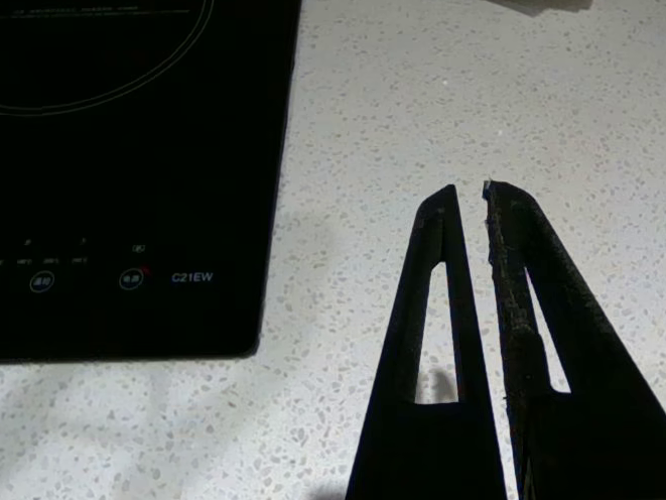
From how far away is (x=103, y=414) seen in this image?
0.329m

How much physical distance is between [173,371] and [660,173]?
28.4 cm

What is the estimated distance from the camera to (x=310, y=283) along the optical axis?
34.7 cm

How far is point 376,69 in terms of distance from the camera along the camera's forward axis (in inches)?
16.47

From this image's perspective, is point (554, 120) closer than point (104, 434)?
No

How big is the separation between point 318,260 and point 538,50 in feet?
0.673

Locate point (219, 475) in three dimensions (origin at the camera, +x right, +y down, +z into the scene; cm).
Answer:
(-5.0, 10.1, 30.5)

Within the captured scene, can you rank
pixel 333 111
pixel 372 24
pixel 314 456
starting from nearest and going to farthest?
pixel 314 456, pixel 333 111, pixel 372 24

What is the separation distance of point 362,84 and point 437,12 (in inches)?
3.25

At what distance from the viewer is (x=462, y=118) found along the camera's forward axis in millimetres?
389

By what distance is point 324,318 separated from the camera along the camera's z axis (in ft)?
1.104

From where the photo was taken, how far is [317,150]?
391 millimetres

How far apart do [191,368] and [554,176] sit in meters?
0.220

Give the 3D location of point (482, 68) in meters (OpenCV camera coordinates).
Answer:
(0.096, -0.118, 0.407)

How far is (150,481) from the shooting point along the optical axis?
1.014 ft

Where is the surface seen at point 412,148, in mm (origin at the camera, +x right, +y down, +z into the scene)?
(48, -60, 383)

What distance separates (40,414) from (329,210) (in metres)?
0.172

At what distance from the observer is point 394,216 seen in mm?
360

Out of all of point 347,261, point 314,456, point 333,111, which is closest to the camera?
point 314,456

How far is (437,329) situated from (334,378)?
0.184ft

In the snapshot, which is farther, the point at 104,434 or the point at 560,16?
the point at 560,16

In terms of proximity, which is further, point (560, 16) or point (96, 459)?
point (560, 16)

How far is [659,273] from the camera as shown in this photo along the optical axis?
12.63 inches
